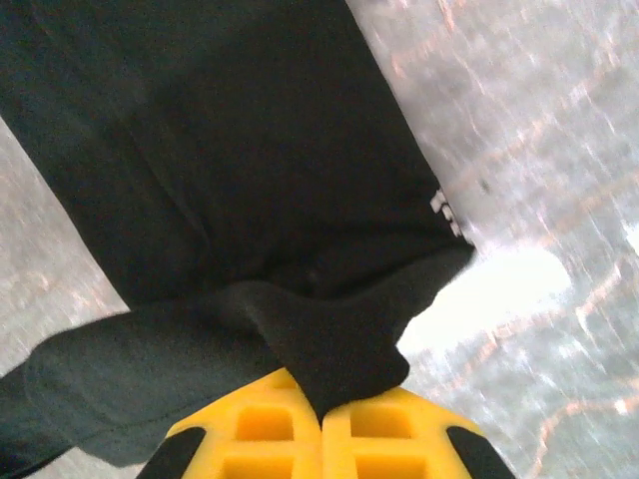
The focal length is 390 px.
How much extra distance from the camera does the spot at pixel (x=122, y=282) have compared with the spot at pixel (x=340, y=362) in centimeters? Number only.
21.5
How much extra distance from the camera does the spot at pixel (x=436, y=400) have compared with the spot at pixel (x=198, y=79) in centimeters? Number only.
3.4
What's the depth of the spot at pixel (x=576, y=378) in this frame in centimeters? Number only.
22.5
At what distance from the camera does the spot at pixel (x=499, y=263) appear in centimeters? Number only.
21.5
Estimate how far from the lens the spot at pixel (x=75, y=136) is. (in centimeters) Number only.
26.5
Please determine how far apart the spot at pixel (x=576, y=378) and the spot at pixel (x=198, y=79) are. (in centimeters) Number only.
28.0
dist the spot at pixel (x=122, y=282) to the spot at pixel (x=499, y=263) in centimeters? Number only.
26.6
